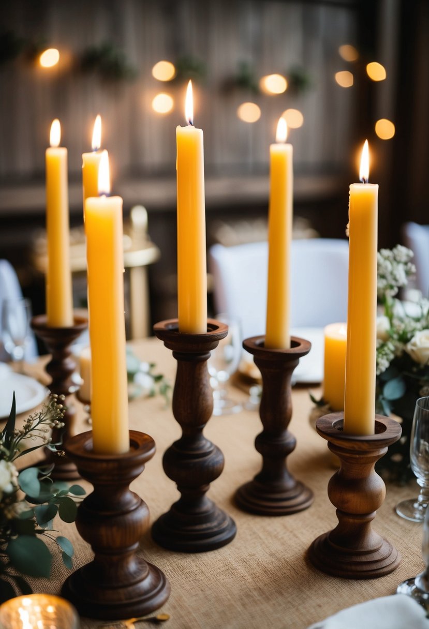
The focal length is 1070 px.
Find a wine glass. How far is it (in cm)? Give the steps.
Location: (225, 365)
Edge pixels: (221, 414), (231, 316)
Span in pixels = sqrt((231 - 221)^2 + (414 - 316)^2) = 99 px
Physical span ≈ 18.6 cm
Depth = focal length * physical span / span in pixels = 1070 * 18.6 / 99 = 201.0 cm
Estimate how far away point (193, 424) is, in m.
1.532
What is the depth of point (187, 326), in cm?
151.9
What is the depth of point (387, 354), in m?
1.735
